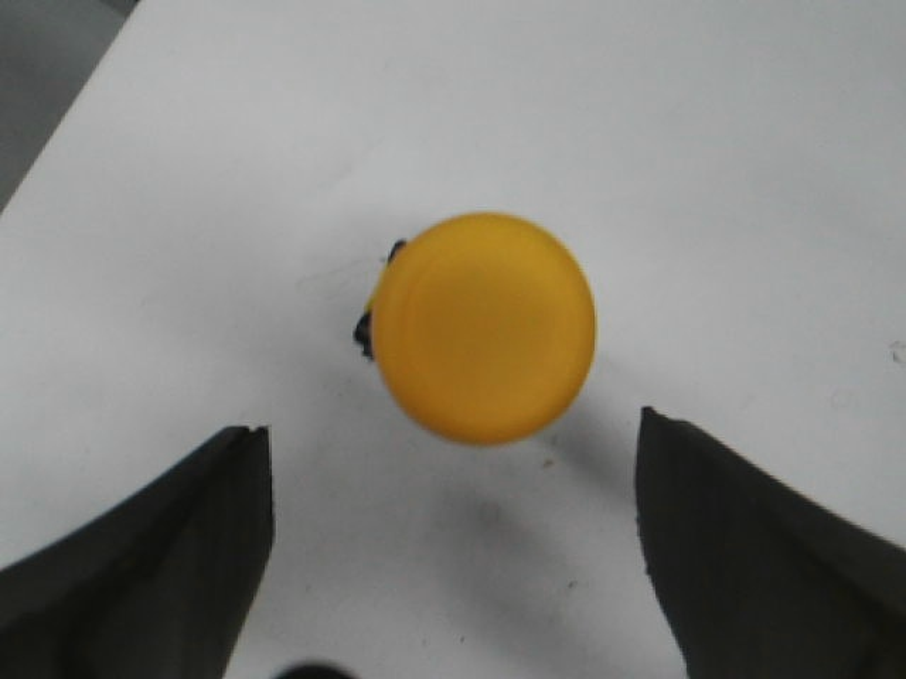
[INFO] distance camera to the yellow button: 12 cm
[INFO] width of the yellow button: 4 cm
